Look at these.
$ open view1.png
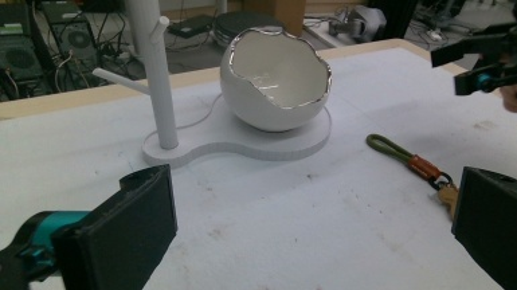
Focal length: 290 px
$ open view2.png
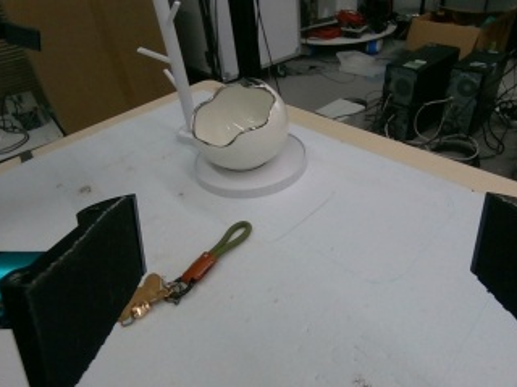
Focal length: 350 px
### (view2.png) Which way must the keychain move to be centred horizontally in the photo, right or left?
right

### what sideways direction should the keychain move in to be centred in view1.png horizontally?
left

